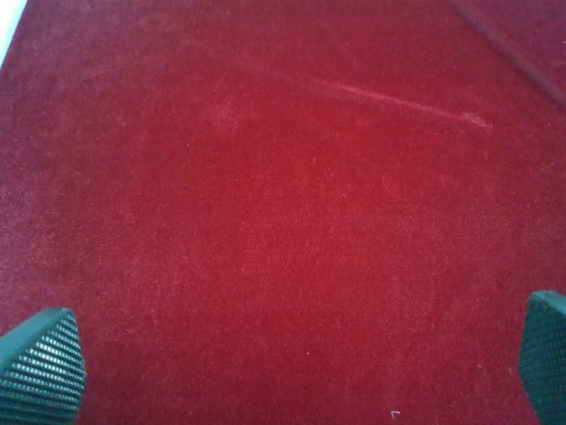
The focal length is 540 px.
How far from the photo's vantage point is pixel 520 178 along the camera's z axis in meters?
0.446

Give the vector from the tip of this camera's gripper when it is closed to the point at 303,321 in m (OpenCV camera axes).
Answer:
(0.009, 0.048, 0.257)

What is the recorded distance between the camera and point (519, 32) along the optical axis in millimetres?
546

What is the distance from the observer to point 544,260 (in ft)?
1.325

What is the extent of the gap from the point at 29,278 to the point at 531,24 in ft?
1.709

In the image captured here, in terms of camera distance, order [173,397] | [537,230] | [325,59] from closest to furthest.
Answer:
[173,397], [537,230], [325,59]

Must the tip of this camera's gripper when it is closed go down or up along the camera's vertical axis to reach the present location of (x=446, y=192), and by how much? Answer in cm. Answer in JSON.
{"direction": "up", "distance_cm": 4.5}

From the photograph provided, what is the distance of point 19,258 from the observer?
0.406 metres

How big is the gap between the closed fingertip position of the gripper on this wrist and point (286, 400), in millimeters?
246

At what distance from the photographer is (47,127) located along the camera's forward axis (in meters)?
0.479

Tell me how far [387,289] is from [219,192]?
0.506ft

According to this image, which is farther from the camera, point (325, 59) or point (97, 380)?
point (325, 59)

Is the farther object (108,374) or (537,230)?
(537,230)

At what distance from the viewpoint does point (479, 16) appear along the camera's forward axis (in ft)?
1.836

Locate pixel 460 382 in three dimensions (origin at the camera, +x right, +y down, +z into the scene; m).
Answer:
(0.114, 0.110, 0.354)

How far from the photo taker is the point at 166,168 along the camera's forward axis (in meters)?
0.452

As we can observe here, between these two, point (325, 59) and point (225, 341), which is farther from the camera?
point (325, 59)

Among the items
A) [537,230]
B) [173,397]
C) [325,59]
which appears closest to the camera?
[173,397]

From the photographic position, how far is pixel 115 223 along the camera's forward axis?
42.3 cm

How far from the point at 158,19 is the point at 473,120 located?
1.080 feet

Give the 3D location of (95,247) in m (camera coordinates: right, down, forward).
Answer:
(-0.144, 0.026, 0.411)

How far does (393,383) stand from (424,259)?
0.319 feet

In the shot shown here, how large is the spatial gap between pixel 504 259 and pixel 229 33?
0.341 metres

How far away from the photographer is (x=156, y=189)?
441 mm

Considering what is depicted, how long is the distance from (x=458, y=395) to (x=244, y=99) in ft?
1.000

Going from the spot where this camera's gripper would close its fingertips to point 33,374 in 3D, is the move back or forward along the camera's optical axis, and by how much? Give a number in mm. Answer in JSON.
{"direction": "back", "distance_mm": 20}

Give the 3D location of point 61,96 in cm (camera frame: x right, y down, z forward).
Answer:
(-20.6, -10.8, 49.9)
